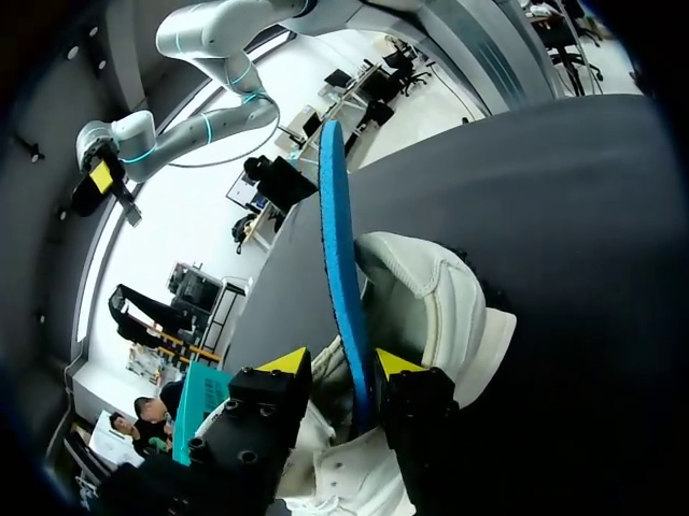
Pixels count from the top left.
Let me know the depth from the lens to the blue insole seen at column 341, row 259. 9.9 cm
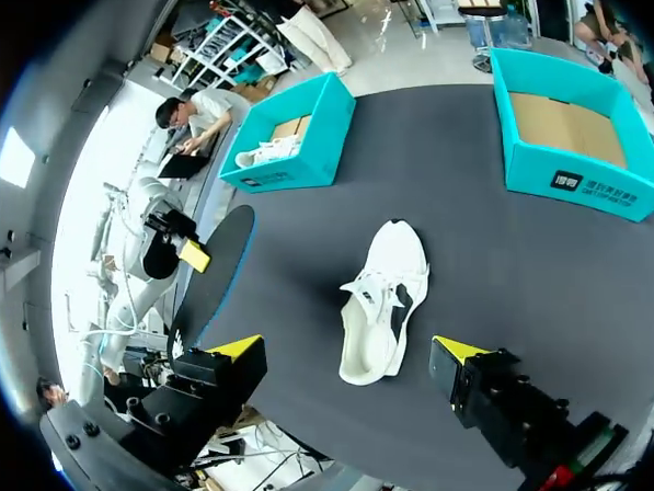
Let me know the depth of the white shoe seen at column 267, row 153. 59.5 cm
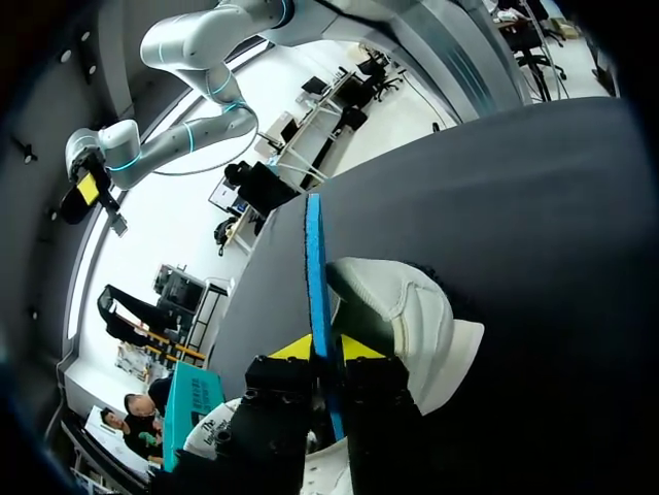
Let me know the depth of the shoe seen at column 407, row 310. 10.1 cm
